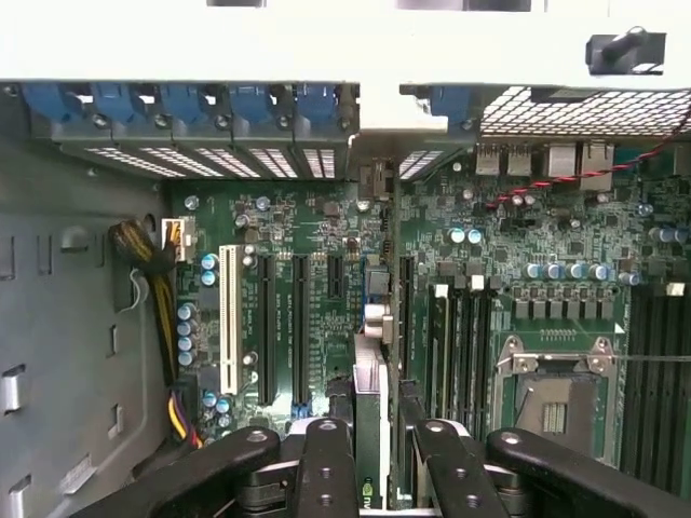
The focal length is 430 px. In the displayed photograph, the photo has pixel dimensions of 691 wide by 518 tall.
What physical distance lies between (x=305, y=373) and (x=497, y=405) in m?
0.12

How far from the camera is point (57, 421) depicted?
0.16 meters

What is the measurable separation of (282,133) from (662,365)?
0.27 metres

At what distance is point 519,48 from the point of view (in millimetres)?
101

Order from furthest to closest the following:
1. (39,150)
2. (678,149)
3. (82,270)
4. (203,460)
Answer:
(678,149), (82,270), (39,150), (203,460)

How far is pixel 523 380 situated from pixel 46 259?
25.0 centimetres

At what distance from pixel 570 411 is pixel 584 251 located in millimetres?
98

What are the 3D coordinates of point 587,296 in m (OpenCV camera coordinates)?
(0.148, 0.019, 0.256)

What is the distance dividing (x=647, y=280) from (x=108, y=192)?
30.0cm

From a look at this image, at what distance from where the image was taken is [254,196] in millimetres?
249

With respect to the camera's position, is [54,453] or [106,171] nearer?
[54,453]

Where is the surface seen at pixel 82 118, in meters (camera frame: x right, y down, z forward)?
(-0.086, -0.048, 0.138)

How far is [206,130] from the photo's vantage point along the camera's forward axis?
14.1 cm

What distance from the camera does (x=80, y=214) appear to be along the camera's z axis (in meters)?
0.17

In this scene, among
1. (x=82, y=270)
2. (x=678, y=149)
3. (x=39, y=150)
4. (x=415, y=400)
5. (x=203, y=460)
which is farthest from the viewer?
(x=678, y=149)

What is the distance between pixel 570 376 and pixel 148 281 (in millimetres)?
251

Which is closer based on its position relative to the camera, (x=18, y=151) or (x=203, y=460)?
(x=203, y=460)

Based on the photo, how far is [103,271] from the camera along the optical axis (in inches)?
7.41

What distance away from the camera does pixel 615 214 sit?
0.832ft

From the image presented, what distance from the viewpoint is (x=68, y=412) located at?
0.16 m

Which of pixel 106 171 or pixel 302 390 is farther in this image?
pixel 302 390

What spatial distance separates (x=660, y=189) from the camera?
9.98 inches

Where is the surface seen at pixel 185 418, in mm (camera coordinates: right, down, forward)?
(-83, 80, 220)
